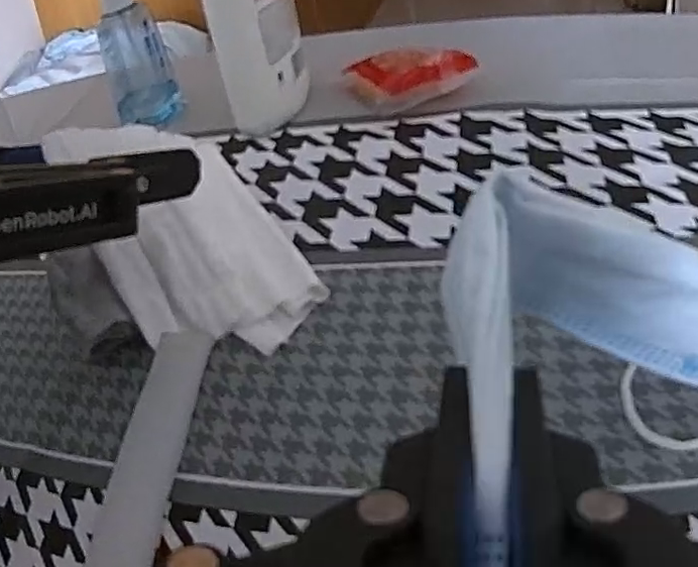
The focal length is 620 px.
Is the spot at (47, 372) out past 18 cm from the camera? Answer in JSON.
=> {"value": true}
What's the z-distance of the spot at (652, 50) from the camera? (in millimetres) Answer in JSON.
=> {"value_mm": 365}
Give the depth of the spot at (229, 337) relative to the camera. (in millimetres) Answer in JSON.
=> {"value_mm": 245}
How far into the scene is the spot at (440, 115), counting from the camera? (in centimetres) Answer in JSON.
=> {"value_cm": 34.2}
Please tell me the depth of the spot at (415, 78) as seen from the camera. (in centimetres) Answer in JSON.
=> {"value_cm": 33.8}
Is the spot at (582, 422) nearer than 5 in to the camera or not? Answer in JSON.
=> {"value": false}
